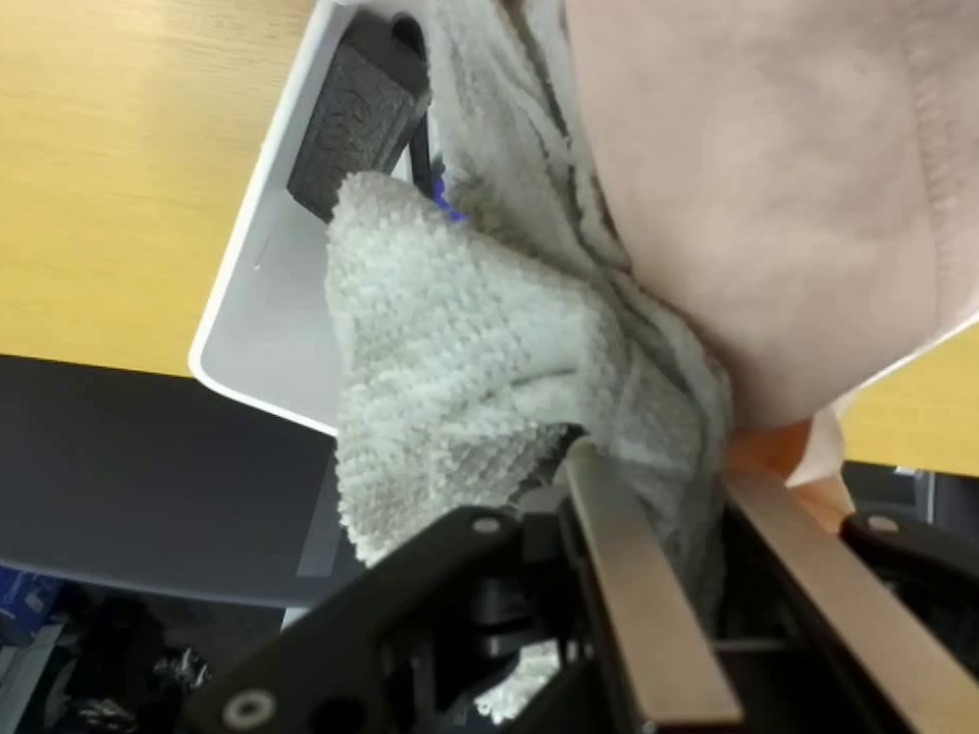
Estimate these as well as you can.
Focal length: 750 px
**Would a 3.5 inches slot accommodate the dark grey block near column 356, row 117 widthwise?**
yep

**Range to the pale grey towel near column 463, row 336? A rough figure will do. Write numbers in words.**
six inches

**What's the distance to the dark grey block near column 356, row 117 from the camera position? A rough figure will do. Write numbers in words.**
sixteen inches

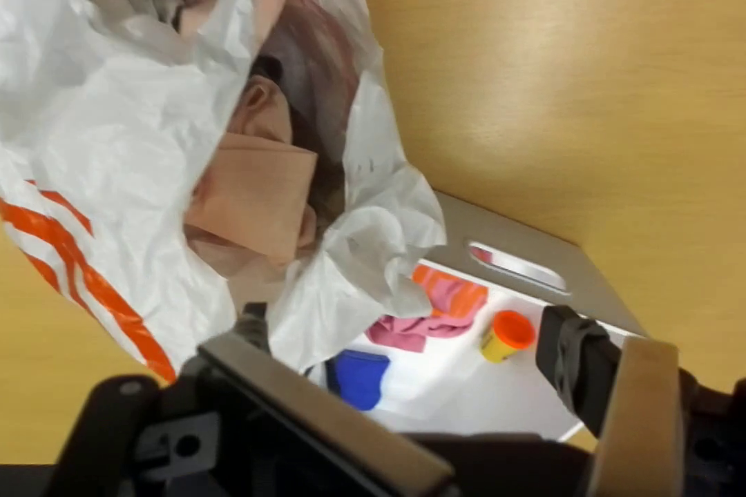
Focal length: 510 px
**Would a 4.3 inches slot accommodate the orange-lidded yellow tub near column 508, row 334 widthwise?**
yep

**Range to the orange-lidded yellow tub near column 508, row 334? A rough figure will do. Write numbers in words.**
twenty-three inches

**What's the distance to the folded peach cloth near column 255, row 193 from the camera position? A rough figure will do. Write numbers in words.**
sixteen inches

